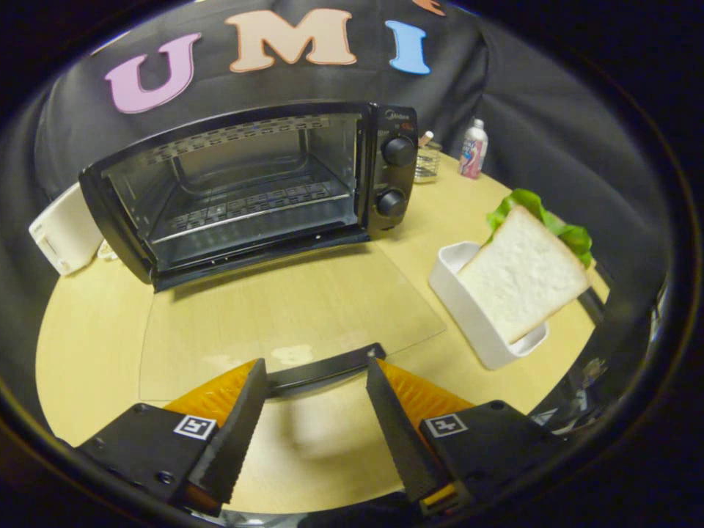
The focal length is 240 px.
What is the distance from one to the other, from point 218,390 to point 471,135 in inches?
27.41

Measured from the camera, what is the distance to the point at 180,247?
23.3 centimetres

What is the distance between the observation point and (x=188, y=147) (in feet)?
0.48

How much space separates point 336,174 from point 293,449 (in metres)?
0.34

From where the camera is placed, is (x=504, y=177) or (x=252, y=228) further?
(x=504, y=177)

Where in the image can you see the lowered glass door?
[289, 316]

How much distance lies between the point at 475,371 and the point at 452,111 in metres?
0.96

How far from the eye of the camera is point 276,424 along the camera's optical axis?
14.9 centimetres

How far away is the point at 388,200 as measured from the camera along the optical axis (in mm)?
254

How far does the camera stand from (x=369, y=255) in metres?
0.29

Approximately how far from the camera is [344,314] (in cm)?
23.3

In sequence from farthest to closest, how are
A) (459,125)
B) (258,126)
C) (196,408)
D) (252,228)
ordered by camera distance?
(459,125), (252,228), (258,126), (196,408)

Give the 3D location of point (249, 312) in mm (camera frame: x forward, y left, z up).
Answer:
(228, 105, -58)

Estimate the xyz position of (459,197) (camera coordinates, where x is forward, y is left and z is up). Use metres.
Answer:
(0.424, -0.214, 0.150)

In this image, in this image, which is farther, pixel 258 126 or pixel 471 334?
pixel 471 334

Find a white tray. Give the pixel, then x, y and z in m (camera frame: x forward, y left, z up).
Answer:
(460, 298), at (0.217, -0.107, -0.037)

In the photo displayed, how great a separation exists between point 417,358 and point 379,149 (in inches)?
9.07

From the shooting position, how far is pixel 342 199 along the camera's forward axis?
0.27m

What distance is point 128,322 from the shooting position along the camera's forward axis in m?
0.20
